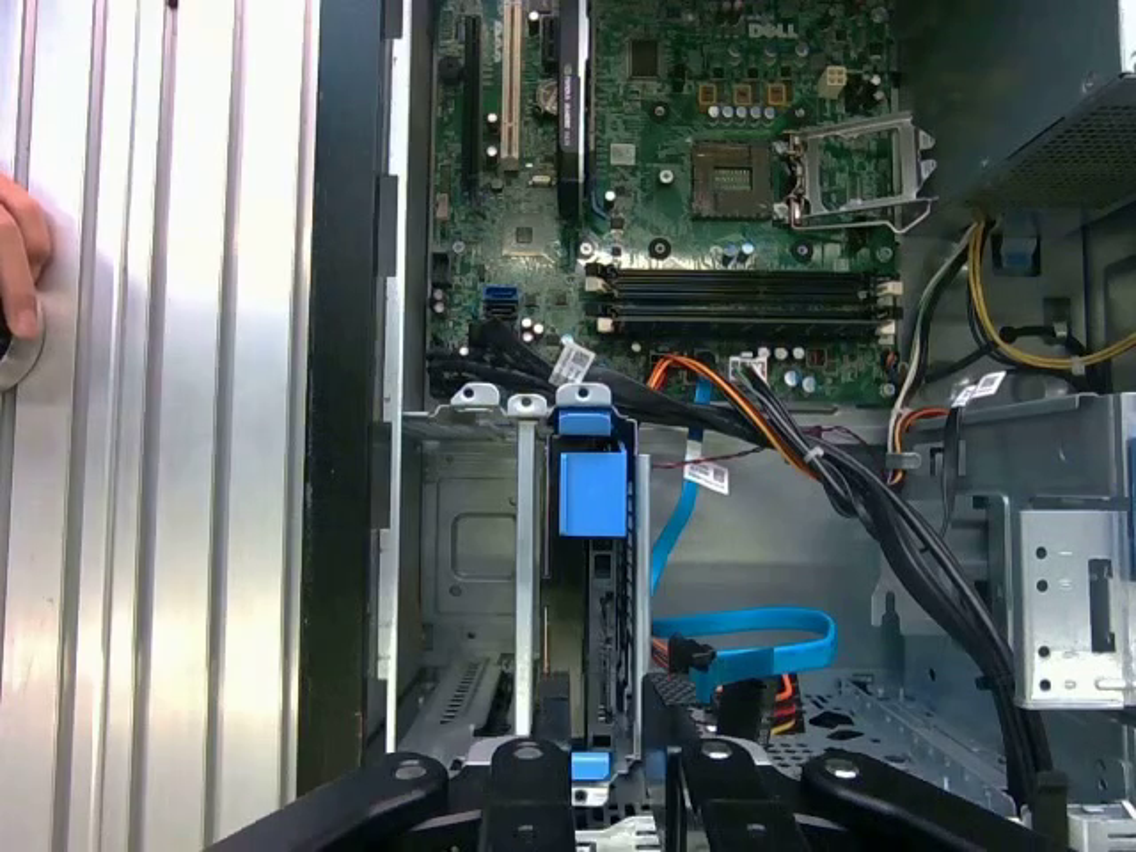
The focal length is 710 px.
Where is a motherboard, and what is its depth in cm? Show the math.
Pixel: (616, 176)
Edges: (433, 202), (868, 202)
Apparent span = 868 - 433 = 435 px
Physical span ≈ 22.4 cm
Depth = focal length × physical span / apparent span = 710 × 22.4 / 435 = 36.6 cm
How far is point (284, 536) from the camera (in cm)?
38.0
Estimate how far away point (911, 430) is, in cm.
34.3
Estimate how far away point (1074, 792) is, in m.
0.240
